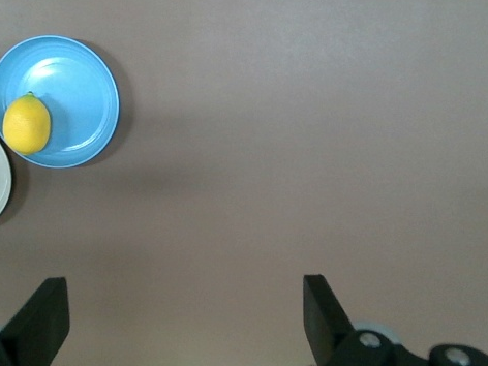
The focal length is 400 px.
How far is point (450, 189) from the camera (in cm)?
61.5
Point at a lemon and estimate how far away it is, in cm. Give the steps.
Pixel: (26, 126)
Opposite edges: (8, 107), (46, 144)
Span in pixels = √((46 - 8)² + (144 - 107)²) = 53 px
Physical span ≈ 7.3 cm
Depth = focal length · physical span / span in pixels = 400 · 7.3 / 53 = 55.1 cm
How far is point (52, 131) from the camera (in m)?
0.62
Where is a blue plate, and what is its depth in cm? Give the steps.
Pixel: (56, 67)
Opposite edges: (53, 35), (53, 166)
Span in pixels = 166 - 35 = 131 px
Physical span ≈ 19.9 cm
Depth = focal length · physical span / span in pixels = 400 · 19.9 / 131 = 60.8 cm
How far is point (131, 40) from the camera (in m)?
0.61
